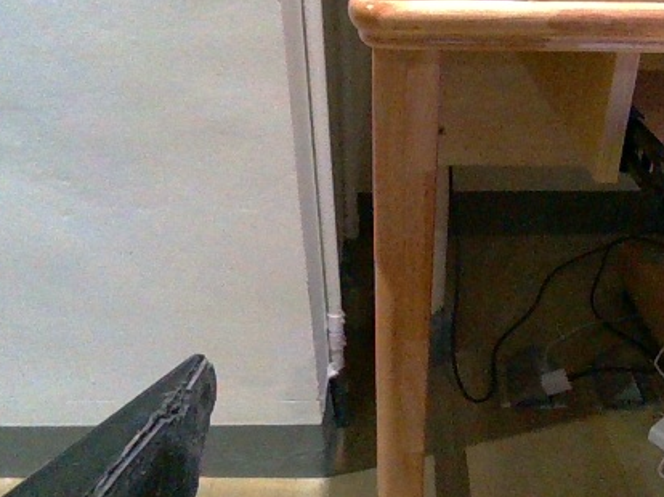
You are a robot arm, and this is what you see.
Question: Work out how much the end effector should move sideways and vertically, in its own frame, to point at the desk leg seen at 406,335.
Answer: Go 1.2 centimetres left and 20.5 centimetres down.

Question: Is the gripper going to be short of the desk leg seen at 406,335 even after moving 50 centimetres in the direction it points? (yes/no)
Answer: No.

